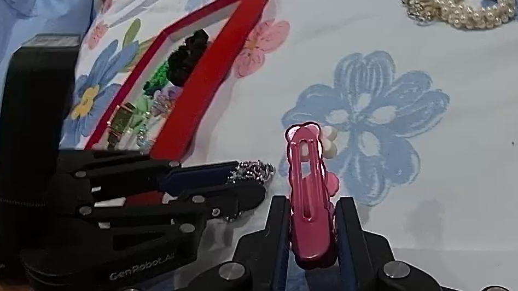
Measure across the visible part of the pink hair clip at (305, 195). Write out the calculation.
True size: about 1.7 cm
Endpoints: (289, 196), (335, 194)
Apparent size = sqrt((335 - 289)^2 + (196 - 194)^2) = 46 px
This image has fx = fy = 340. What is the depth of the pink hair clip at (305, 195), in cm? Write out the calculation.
Distance = focal length * true size / apparent size = 340 * 1.7 / 46 = 12.6 cm
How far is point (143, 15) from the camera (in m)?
0.58
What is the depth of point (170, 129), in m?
0.26
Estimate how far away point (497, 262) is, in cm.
11.7
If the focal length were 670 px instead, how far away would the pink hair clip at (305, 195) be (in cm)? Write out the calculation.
Distance = focal length * true size / apparent size = 670 * 1.7 / 46 = 24.8 cm
